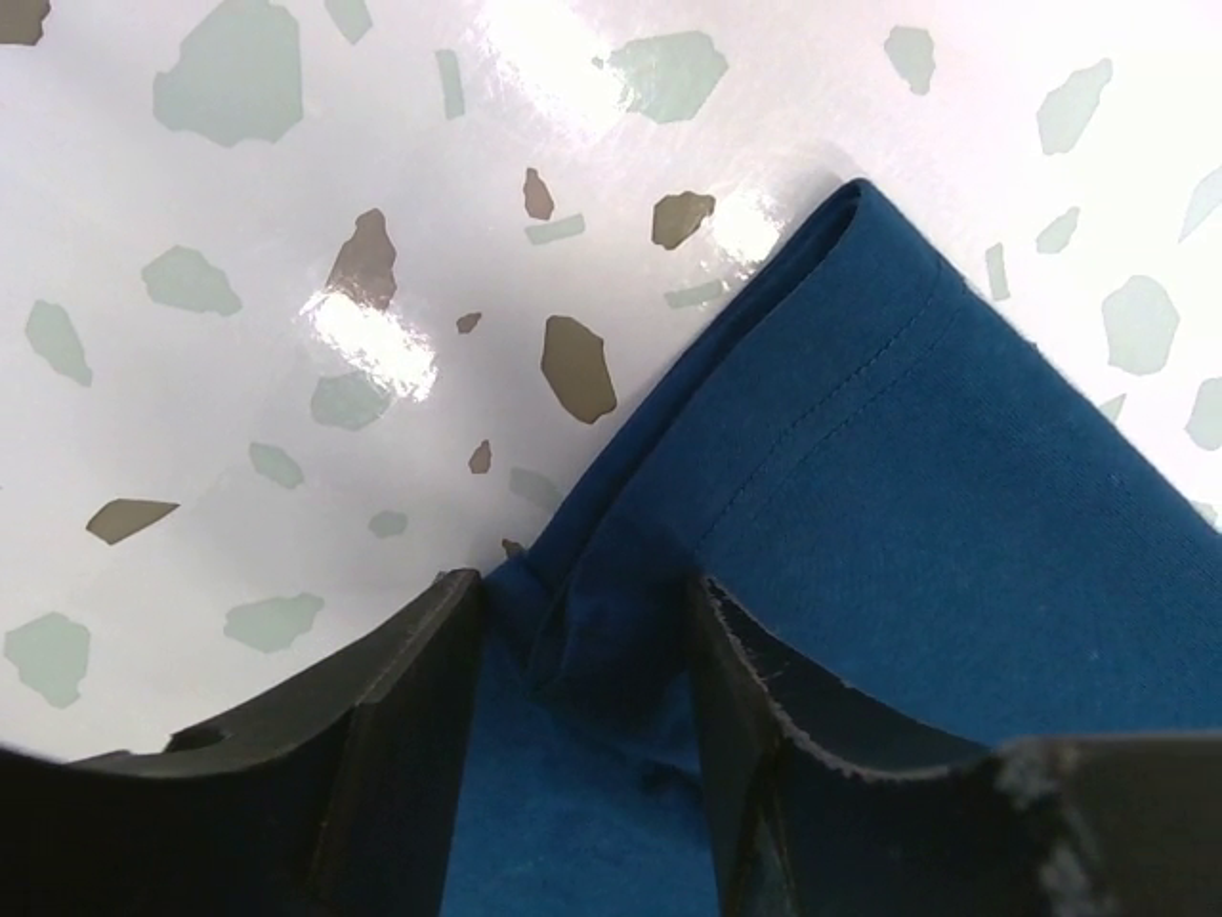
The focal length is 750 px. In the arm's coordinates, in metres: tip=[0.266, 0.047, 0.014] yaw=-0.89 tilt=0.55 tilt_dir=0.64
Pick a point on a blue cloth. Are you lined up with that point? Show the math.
Blue cloth: at (860, 449)
Where the gripper would land: (582, 587)
Offset right in the picture ≈ 0.053 m
Offset up in the picture ≈ 0.029 m
Picture right, in the arm's axes = (cos(yaw), sin(yaw)) = (cos(-0.89), sin(-0.89)) = (0.629, -0.777)
Picture up, in the arm's axes = (-sin(yaw), cos(yaw)) = (0.777, 0.629)
Move = offset right · picture right + offset up · picture up = 0.053 · (0.629, -0.777) + 0.029 · (0.777, 0.629) = (0.056, -0.023) m
Target = tip + move = (0.266, 0.047) + (0.056, -0.023) = (0.322, 0.024) m
Distance to move = √(0.056² + (-0.023)²) = 0.061 m
Lined up (within 0.02 m)? 0.061 ≥ 0.02, so no
